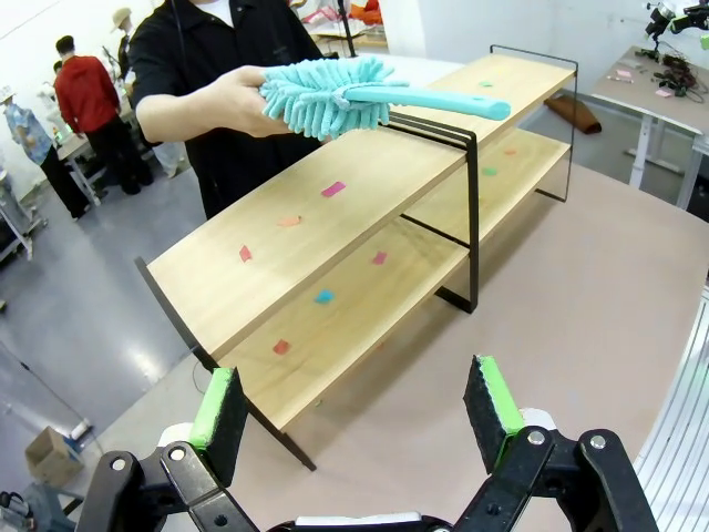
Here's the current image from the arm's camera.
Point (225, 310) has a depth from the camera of 37.8 cm.
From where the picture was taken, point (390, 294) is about 58.7 cm away.
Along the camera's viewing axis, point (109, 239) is 294.4 cm out.
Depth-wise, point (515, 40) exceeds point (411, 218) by 193.4 cm.
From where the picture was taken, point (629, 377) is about 56.0 cm away.
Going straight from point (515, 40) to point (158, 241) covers 314.9 cm.
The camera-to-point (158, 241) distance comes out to 273.9 cm.
